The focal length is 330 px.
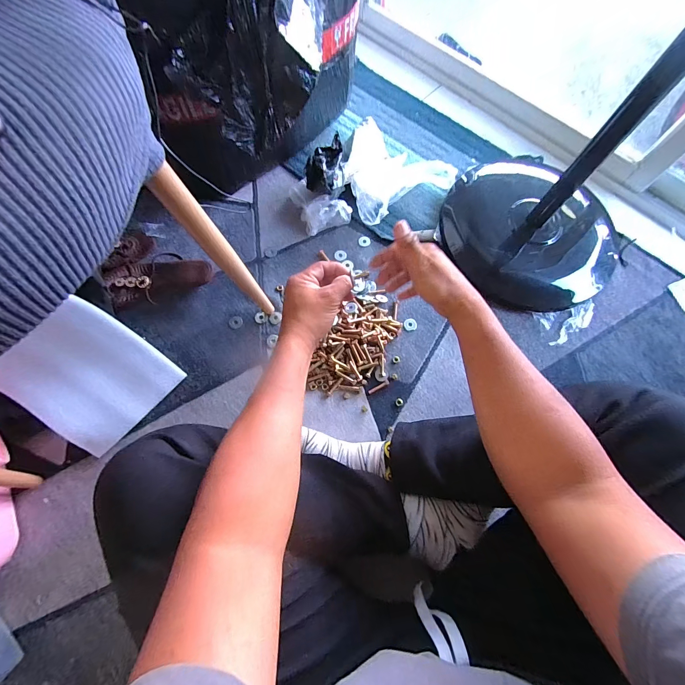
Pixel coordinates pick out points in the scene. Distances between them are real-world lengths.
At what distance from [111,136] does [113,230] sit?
71mm

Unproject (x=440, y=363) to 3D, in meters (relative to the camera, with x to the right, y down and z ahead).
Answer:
(0.183, 0.040, 0.621)

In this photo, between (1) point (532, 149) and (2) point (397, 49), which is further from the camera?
(2) point (397, 49)

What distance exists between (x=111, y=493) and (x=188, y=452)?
7.3cm

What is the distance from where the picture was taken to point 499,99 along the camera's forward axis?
32.43 inches

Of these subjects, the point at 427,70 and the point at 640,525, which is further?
the point at 427,70

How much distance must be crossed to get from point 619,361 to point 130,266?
37.69 inches

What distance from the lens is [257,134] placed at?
53.3 centimetres

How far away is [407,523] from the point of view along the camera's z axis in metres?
0.453

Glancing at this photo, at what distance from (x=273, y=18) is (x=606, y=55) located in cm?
154.9

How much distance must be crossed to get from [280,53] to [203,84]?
4.71 inches

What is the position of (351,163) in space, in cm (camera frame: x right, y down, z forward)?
(1.7, -35.6, 66.0)

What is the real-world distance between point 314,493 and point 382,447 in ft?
0.466

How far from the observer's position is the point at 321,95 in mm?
669

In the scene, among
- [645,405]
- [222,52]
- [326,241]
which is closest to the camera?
[645,405]

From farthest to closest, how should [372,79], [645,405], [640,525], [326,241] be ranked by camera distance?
[372,79] → [326,241] → [645,405] → [640,525]

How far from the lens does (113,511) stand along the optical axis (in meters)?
0.318

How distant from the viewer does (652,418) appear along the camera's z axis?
0.353 m

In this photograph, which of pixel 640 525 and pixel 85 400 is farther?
pixel 85 400

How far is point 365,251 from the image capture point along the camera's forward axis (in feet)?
2.285

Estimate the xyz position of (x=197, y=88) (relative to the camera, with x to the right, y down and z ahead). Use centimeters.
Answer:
(-20.9, -36.5, 47.6)

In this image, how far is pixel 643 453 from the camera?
0.360 meters

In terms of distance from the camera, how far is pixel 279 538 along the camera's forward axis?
0.966 ft
